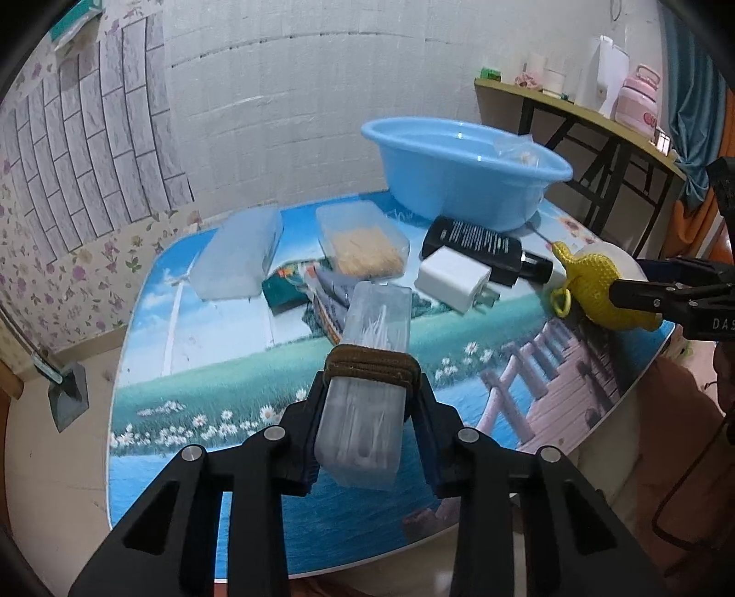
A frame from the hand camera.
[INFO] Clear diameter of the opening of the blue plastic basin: 0.24m
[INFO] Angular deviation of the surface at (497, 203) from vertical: 16°
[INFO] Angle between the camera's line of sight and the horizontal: 44°
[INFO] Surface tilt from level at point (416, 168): 68°
